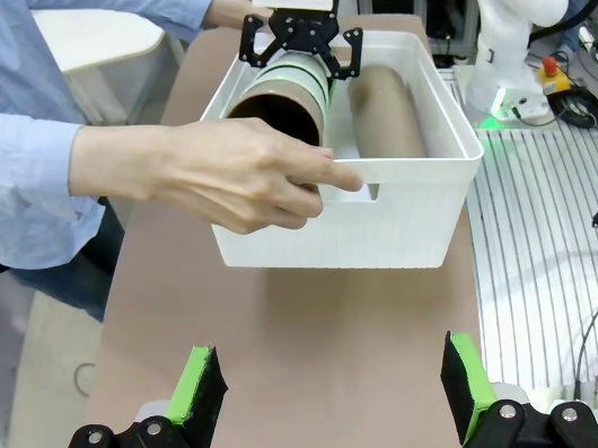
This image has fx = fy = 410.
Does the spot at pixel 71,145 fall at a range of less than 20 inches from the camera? yep
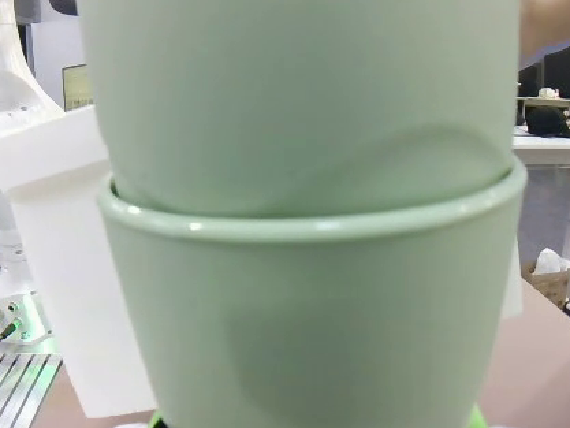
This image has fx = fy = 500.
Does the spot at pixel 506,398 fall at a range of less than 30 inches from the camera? yep
